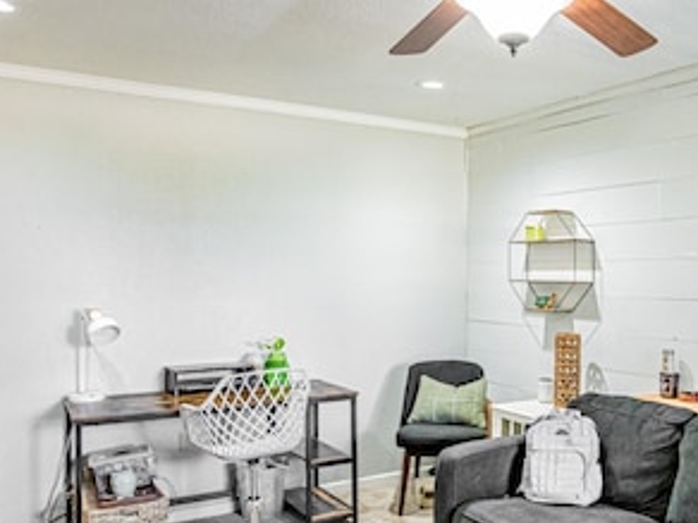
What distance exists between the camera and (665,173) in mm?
3738

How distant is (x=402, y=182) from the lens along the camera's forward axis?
517 centimetres

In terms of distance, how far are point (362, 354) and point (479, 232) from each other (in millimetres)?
1171

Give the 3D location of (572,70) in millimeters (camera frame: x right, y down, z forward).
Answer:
(1127, -959, 3737)

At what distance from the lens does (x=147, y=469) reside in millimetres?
4015

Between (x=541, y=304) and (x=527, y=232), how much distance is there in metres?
0.44

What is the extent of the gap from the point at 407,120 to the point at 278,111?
89 cm

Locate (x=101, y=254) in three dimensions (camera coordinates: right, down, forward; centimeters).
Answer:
(-128, -3, 431)

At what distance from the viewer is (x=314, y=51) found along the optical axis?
360cm

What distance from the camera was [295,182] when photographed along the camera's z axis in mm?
4817

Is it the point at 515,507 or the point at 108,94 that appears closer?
the point at 515,507

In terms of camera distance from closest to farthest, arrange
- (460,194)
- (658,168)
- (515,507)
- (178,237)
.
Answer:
(515,507) → (658,168) → (178,237) → (460,194)

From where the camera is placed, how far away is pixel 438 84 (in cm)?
416

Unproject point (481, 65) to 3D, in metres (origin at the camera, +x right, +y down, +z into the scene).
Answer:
(0.66, -0.96, 3.74)

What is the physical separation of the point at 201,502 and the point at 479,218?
252 cm

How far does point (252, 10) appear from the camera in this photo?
309 centimetres

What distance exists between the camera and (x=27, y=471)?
4.13m

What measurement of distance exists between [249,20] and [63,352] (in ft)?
6.77

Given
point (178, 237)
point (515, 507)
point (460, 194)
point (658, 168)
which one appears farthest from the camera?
point (460, 194)

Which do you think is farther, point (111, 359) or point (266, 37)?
point (111, 359)

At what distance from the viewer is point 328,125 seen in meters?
4.92

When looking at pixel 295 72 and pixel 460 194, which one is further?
pixel 460 194

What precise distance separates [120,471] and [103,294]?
0.96 m
